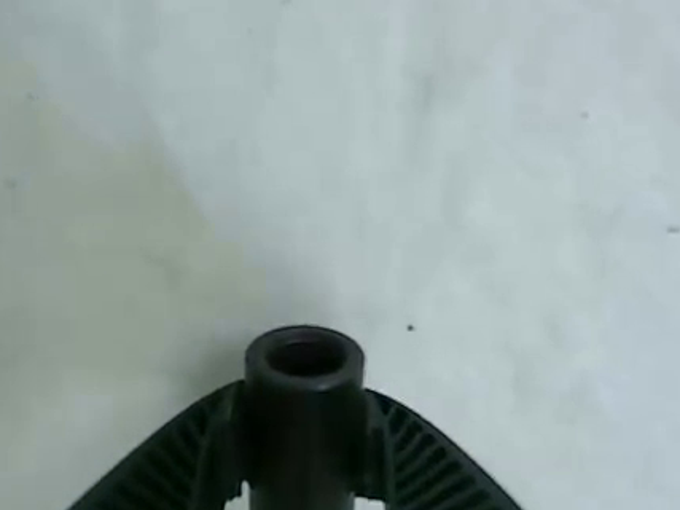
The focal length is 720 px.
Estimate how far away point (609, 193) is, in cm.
13.9
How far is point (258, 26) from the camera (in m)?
0.123
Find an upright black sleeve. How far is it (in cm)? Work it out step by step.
Pixel: (304, 447)
Opposite edges: (233, 441), (370, 441)
Apparent size = 370 - 233 = 137 px
Actual size ≈ 2.4 cm
Depth = focal length · actual size / apparent size = 720 · 2.4 / 137 = 12.6 cm
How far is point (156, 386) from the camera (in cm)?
14.4
